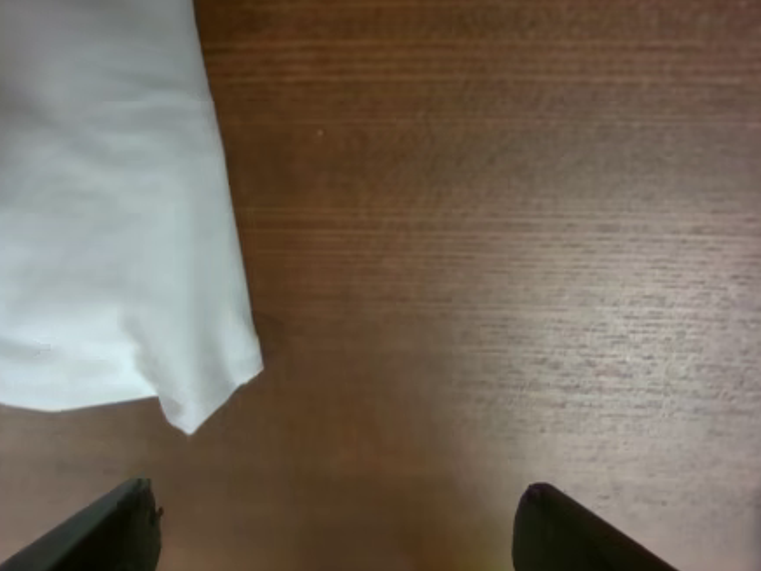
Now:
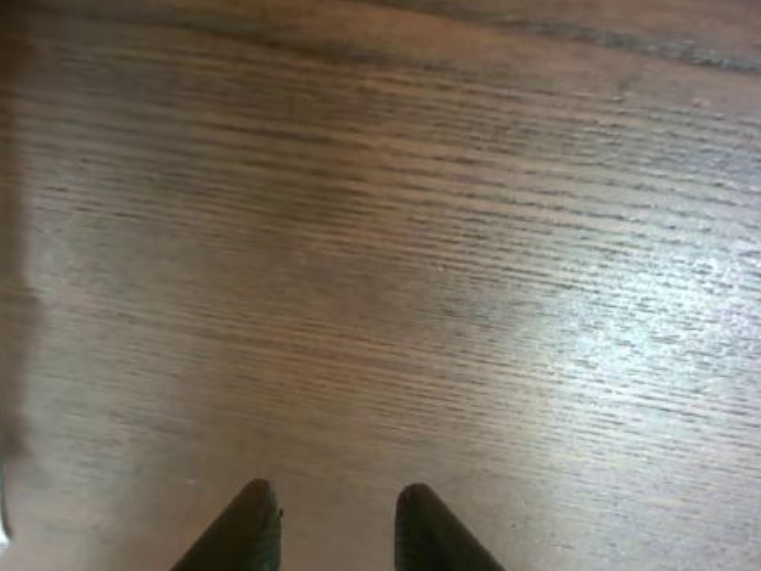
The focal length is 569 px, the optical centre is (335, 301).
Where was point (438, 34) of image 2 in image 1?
out of view
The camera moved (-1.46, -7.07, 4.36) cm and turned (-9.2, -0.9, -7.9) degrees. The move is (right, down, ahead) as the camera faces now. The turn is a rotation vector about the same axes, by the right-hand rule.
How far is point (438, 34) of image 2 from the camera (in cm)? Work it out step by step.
Same point in image 1: out of view, so can't triangulate
Depth ≈ 9.3 cm
